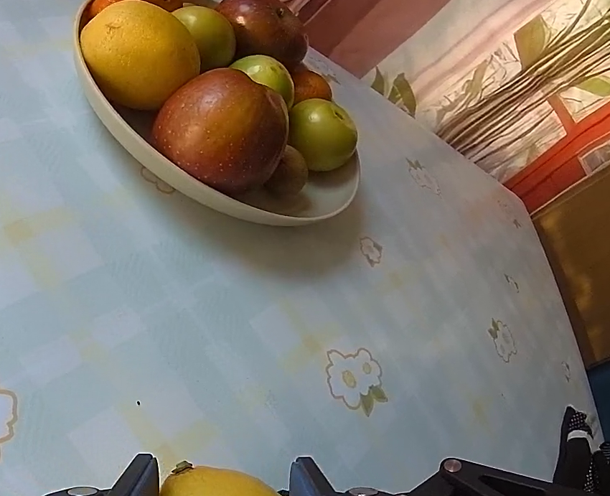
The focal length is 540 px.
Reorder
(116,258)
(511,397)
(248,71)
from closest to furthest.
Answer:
(116,258) → (248,71) → (511,397)

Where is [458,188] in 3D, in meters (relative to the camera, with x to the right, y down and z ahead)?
(0.159, -0.065, 0.537)

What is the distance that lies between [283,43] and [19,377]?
24.9 centimetres

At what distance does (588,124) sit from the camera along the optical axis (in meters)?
0.703

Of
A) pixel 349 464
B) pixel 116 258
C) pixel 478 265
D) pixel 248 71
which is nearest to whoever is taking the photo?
pixel 116 258

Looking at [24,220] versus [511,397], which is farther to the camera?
[511,397]

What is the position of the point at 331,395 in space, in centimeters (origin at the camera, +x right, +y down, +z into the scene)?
(1.4, 7.2, 25.8)

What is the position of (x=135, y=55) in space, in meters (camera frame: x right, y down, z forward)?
(-0.073, -0.090, 0.225)

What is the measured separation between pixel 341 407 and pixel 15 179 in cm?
18.7

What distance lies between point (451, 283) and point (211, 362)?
0.244 meters

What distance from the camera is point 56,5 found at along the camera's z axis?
0.282 meters

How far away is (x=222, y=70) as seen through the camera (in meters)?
0.235

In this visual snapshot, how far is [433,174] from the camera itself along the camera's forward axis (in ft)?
1.650

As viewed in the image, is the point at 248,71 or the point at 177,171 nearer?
the point at 177,171

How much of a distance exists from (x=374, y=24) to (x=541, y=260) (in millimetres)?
347

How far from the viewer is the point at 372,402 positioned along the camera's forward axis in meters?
0.275

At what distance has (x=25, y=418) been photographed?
0.154 metres

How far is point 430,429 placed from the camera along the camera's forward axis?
0.297 m

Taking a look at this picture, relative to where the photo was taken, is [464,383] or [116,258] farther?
[464,383]

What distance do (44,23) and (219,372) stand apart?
22.2 cm

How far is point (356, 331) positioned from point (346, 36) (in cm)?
44.0

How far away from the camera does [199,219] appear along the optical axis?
0.261 meters

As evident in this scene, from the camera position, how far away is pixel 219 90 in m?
0.226
